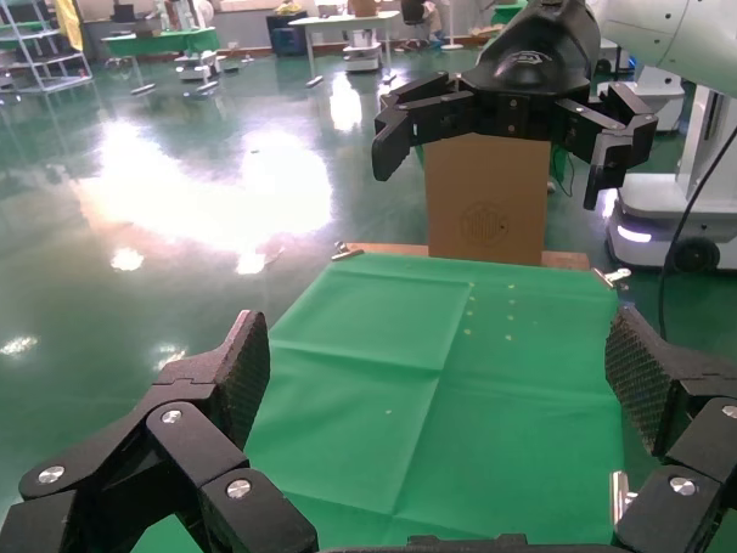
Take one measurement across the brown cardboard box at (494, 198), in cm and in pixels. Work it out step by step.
Physical span ≈ 33.0 cm
Edges: (427, 195), (545, 201)
Span in the image = √((545 − 427)² + (201 − 195)²) = 118 px
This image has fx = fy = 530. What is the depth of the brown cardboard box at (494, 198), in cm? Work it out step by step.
Distance from the camera = focal length × physical span / span in the image = 530 × 33.0 / 118 = 148.2 cm
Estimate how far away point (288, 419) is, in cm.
73.0
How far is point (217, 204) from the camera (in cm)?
295.8
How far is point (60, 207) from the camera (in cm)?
299.3
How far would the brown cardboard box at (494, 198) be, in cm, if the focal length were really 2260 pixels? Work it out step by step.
Distance from the camera = focal length × physical span / span in the image = 2260 × 33.0 / 118 = 632.0 cm
